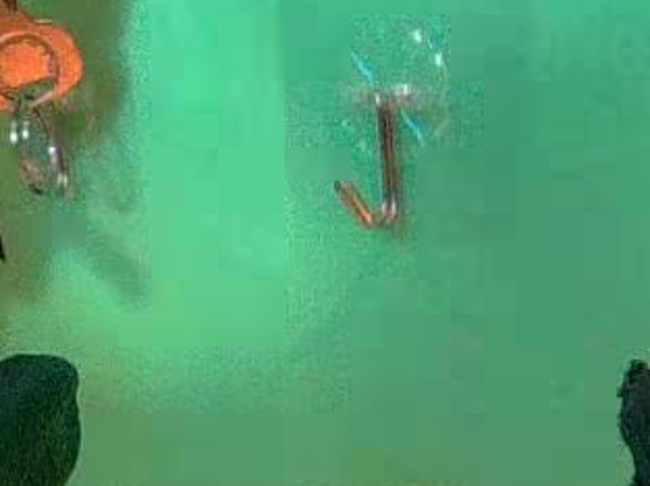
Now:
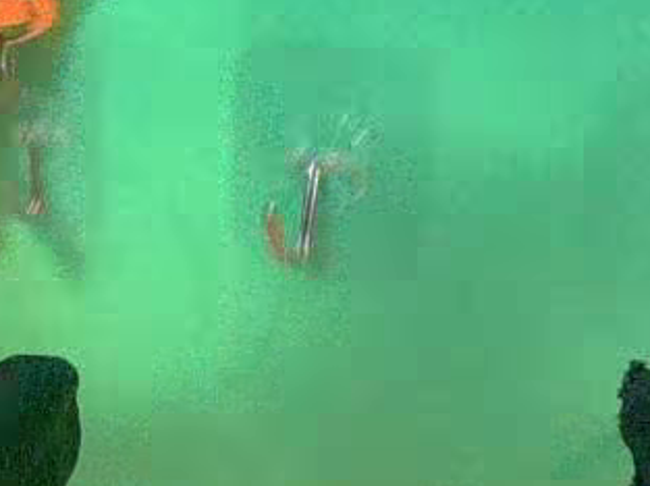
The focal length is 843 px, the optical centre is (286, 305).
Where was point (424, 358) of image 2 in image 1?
[533, 321]
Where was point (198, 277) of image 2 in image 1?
[253, 245]
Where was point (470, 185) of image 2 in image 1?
[582, 102]
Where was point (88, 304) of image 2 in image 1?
[134, 285]
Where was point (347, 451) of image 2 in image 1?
[444, 436]
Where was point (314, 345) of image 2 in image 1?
[396, 315]
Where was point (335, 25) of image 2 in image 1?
out of view
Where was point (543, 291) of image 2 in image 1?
out of view
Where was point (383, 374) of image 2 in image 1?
[482, 344]
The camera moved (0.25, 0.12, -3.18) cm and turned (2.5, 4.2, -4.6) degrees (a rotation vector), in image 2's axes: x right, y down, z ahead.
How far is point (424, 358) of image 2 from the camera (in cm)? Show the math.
In image 1: (533, 321)
Lens distortion: small
Without the rotation = (533, 321) rotated by (-2.5, -4.2, 4.6) degrees = (464, 374)
Shift in x = 464 - 424 = 40 px
Pixels from centre = 464 - 286 = 178 px
Depth = (focal length × move right - pixels from centre × move ahead) / shift = (843 × 0.25 - 178 × (-3.18)) / 40 = (210.75 - (-566.04)) / 40 = 776.79 / 40 = 19.4 cm
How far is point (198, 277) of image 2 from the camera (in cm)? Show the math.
In image 1: (253, 245)
Lens distortion: small
Without the rotation = (253, 245) rotated by (-2.5, -4.2, 4.6) degrees = (194, 277)
Shift in x = 194 - 198 = -4 px, too small to triangulate
Estimated depth ≈ 23.1 cm
